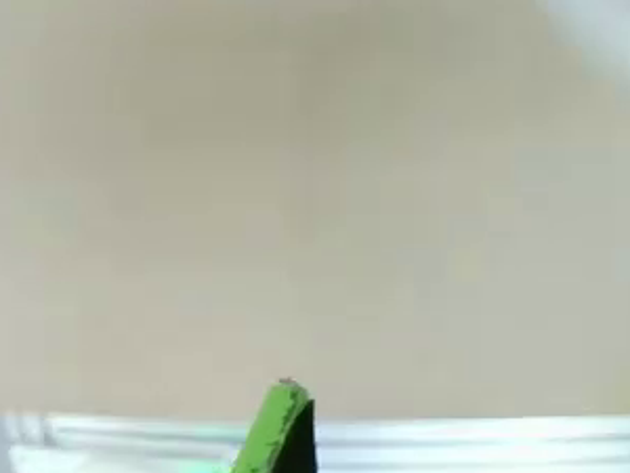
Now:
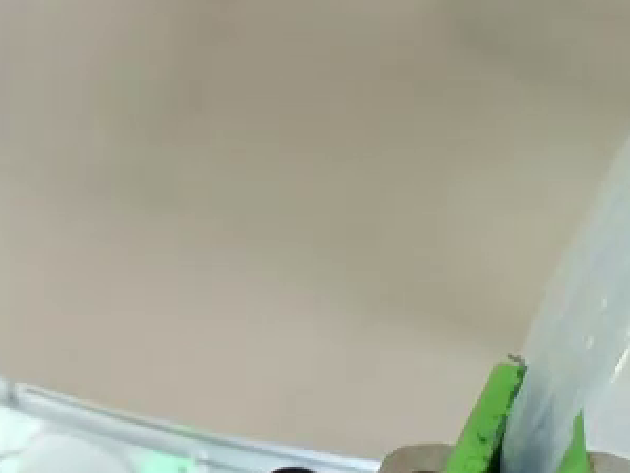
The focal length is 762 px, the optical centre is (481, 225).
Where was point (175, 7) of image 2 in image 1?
[115, 45]
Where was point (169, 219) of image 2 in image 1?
[148, 235]
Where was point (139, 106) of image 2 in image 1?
[102, 139]
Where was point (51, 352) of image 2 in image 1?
[69, 379]
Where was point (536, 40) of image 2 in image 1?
[436, 8]
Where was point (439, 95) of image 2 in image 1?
[361, 75]
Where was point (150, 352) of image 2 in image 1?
[157, 360]
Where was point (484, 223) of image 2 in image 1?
[426, 182]
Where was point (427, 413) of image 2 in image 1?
[416, 367]
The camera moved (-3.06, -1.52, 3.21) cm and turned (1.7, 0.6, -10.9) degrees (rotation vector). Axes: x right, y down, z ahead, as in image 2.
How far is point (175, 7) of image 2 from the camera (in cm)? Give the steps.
Same point in image 1: (115, 45)
Lens distortion: too large to triangulate
Estimated depth ≈ 31.6 cm
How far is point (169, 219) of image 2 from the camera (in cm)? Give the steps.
Same point in image 1: (148, 235)
Lens distortion: too large to triangulate
Estimated depth ≈ 36.4 cm
